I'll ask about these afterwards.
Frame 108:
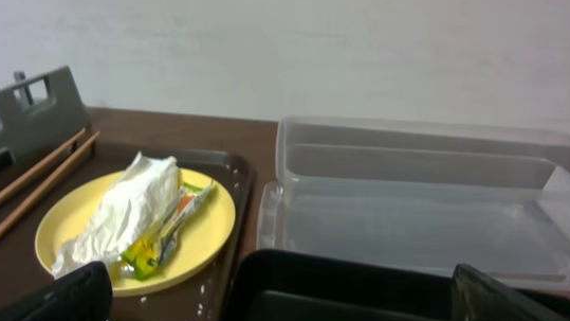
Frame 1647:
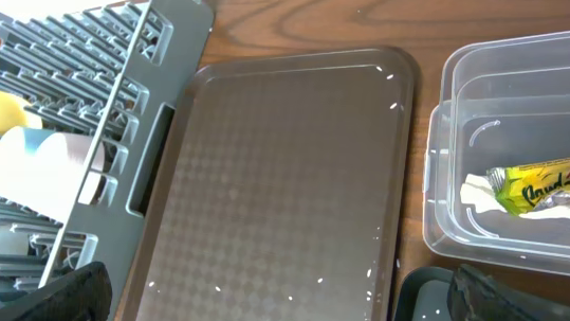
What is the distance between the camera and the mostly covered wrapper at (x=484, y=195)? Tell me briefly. 10.5 inches from the camera.
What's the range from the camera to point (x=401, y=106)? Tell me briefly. 13.4 inches from the camera.
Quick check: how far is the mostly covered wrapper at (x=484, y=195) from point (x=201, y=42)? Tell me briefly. It's about 15.9 inches.
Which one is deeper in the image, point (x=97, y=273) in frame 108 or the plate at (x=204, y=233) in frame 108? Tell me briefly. The plate at (x=204, y=233) in frame 108 is farther.
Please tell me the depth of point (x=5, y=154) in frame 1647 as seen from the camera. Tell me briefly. Approximately 18.2 inches.
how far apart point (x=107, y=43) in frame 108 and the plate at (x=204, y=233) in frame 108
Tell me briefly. My estimate is 16.2 inches.
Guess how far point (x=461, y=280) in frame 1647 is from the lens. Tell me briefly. Its depth is about 3.5 inches.
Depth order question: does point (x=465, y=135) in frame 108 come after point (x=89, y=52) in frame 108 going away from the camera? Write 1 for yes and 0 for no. 0
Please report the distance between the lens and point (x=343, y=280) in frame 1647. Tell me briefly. 12.4 inches.
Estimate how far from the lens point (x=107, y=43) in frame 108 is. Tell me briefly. It's 22.3 inches away.
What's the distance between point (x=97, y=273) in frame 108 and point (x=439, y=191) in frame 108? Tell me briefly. I'd say 9.9 inches.
